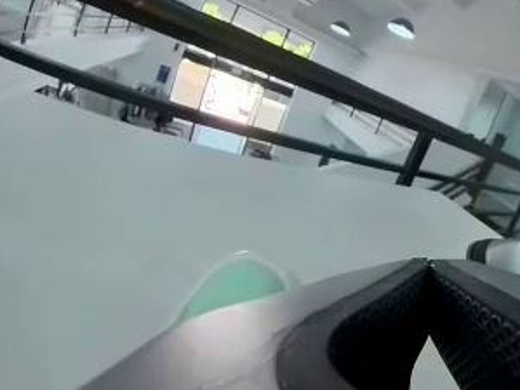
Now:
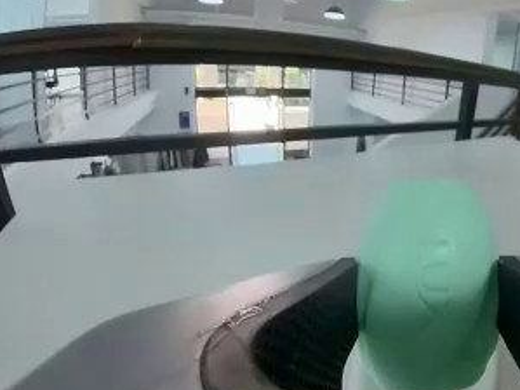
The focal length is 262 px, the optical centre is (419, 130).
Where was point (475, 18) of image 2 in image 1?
[467, 76]
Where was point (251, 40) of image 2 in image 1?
[230, 38]
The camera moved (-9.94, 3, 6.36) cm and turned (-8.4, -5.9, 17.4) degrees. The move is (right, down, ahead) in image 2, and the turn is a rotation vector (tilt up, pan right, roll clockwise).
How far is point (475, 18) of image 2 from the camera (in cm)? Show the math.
Same point in image 1: (467, 76)
Lens distortion: too large to triangulate
Depth by eye ~ 524.1 cm
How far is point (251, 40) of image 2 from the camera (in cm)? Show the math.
Same point in image 1: (230, 38)
Lens distortion: too large to triangulate
Depth by eye ~ 51.3 cm
